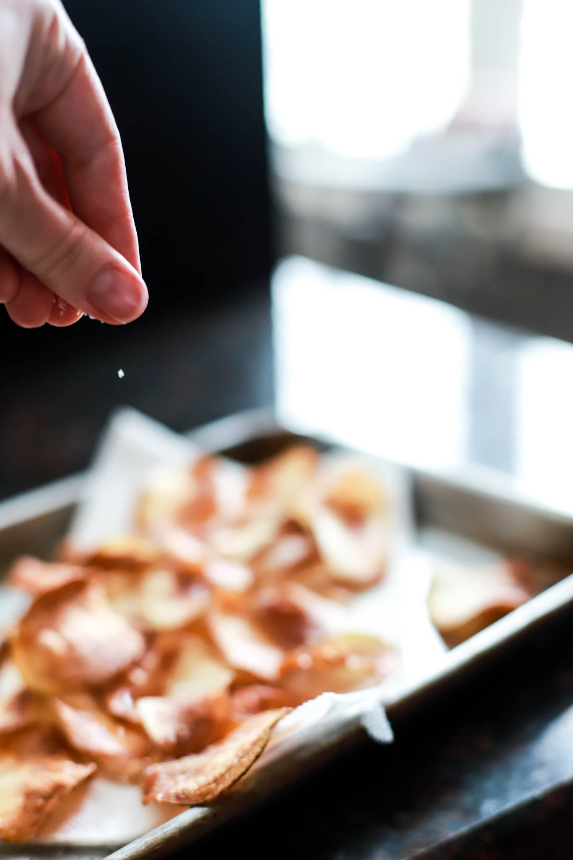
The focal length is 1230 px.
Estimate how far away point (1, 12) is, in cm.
32.1
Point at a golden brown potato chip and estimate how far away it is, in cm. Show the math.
Pixel: (211, 765)
Opposite edges: (145, 802), (286, 711)
Span in pixels = √((286 - 145)² + (802 - 711)²) = 168 px
Real span ≈ 5.5 cm
Distance = focal length × real span / span in pixels = 1230 × 5.5 / 168 = 40.3 cm
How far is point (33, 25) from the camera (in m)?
0.332
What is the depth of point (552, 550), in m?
0.603
